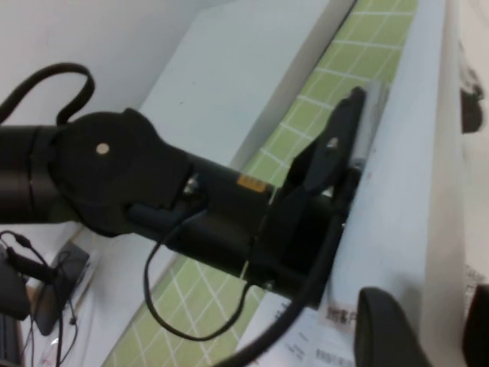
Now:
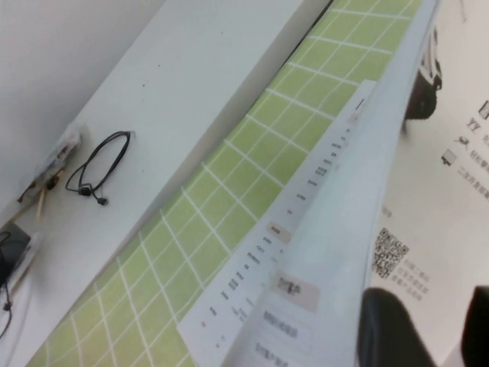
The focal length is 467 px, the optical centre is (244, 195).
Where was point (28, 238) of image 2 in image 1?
[87, 255]
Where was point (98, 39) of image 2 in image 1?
[134, 60]
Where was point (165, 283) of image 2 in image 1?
[217, 290]
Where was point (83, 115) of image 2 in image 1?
hidden
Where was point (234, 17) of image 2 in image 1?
[261, 26]
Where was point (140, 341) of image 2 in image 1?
[199, 347]
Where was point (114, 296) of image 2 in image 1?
[171, 305]
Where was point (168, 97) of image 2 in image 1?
[205, 111]
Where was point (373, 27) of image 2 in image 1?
[398, 25]
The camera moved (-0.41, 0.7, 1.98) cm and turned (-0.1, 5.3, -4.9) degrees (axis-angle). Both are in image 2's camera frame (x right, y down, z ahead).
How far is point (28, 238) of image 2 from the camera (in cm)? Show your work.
In image 1: (87, 255)
Lens distortion: small
Corrected for the turn = (87, 255) rotated by (0.1, -5.3, 4.9) degrees = (33, 240)
Shift in x = 33 - 28 = 5 px, too small to triangulate
Estimated depth ≈ 86.4 cm
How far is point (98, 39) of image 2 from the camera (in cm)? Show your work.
In image 1: (134, 60)
Lens distortion: small
Corrected for the turn = (134, 60) rotated by (0.1, -5.3, 4.9) degrees = (100, 45)
Shift in y = 45 - 39 = 6 px, too small to triangulate
Estimated depth ≈ 104.5 cm
